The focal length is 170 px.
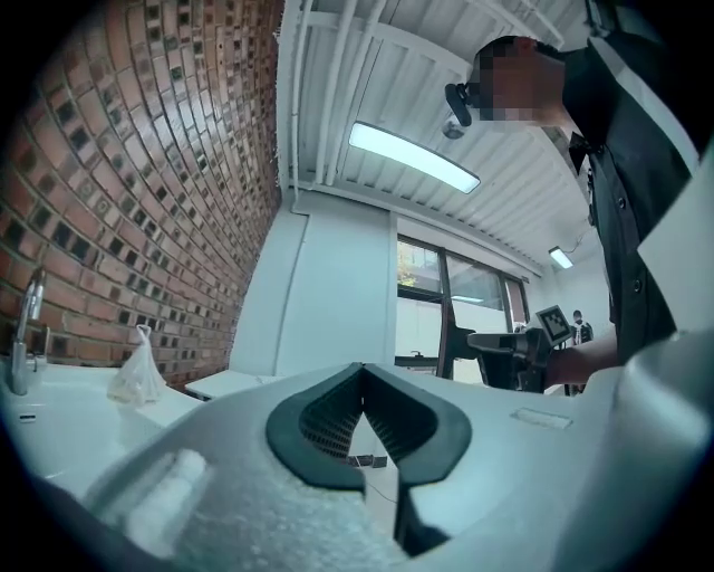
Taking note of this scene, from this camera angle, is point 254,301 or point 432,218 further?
point 432,218

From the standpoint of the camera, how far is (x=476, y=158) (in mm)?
1378

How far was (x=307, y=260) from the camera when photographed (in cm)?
155.7

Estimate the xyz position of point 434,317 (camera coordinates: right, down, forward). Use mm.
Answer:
(1001, 494, 2100)

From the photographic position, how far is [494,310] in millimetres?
2510

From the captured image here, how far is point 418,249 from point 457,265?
0.795 metres

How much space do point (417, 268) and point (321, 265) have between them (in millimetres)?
1374

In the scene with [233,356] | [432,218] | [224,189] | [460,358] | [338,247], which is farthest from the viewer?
[432,218]

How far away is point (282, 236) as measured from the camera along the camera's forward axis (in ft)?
5.180

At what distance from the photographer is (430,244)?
8.093ft

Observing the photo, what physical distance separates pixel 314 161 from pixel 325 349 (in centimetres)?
199.3

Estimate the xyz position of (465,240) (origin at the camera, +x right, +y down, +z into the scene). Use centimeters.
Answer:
(165.0, -61.6, 232.3)

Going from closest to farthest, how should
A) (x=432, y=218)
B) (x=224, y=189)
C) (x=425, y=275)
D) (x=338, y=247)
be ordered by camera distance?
(x=224, y=189), (x=338, y=247), (x=432, y=218), (x=425, y=275)

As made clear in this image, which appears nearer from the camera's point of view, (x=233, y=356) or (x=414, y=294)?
(x=233, y=356)

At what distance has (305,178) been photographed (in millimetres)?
1761

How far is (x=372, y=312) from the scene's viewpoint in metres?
1.551

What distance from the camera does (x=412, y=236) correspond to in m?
2.362

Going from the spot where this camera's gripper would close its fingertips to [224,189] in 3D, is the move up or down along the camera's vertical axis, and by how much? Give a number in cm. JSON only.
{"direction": "up", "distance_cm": 54.4}

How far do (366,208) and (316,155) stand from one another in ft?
2.807

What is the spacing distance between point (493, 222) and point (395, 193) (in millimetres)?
1662

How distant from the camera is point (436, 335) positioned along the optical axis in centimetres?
201.5

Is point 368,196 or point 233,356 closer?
point 233,356

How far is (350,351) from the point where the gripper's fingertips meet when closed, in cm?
138.1

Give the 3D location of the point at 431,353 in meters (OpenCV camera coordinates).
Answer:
(0.896, 0.906, 1.906)

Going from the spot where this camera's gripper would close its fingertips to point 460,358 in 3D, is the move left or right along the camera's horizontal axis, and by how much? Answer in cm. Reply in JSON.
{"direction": "right", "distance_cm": 18.5}

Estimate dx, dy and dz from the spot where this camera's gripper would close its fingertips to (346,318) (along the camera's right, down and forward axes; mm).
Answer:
(-118, 285, 1354)

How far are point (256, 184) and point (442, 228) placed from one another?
2268mm
